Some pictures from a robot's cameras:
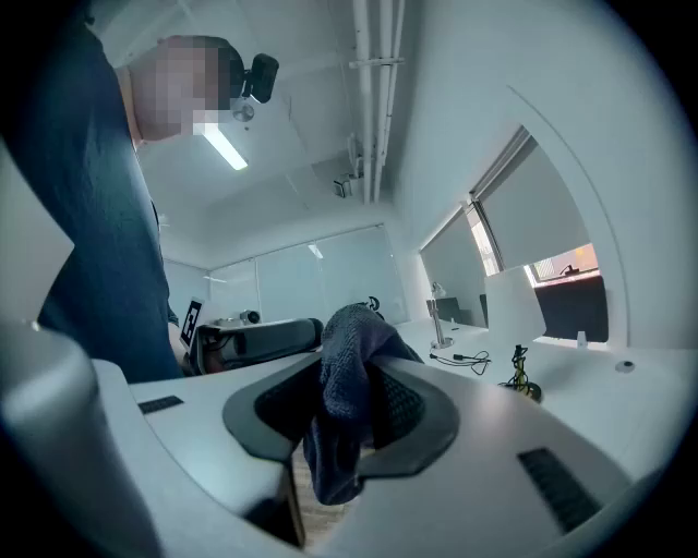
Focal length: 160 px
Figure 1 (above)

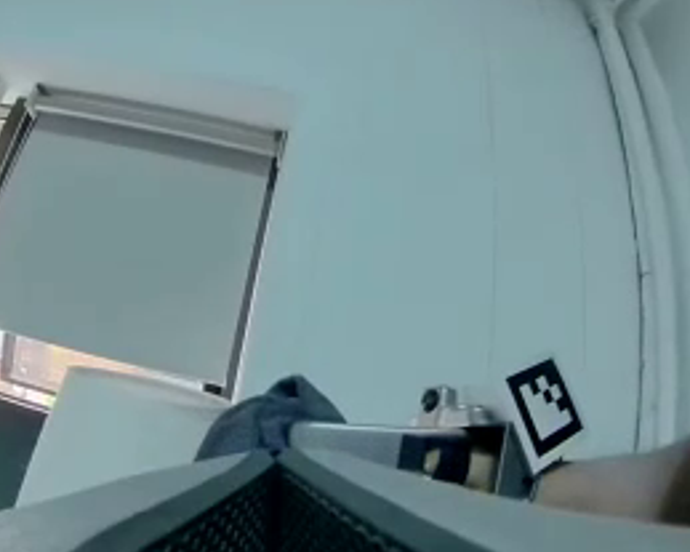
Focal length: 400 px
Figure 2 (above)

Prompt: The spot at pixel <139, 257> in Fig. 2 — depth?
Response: roughly 0.88 m

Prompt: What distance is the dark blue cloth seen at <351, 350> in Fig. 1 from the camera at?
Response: roughly 0.08 m

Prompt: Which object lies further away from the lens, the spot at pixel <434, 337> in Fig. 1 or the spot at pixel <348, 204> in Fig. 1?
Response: the spot at pixel <348, 204> in Fig. 1

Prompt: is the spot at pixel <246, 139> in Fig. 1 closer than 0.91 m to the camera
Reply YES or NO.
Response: NO

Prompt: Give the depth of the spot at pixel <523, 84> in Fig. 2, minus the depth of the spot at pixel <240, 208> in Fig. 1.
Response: -1.96 m

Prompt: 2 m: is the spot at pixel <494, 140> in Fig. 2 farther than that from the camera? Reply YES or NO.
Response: NO

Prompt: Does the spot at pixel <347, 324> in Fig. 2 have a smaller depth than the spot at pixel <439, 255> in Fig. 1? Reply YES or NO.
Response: YES

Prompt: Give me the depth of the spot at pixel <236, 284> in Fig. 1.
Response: roughly 2.88 m

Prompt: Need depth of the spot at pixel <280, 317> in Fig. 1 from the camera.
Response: roughly 2.68 m

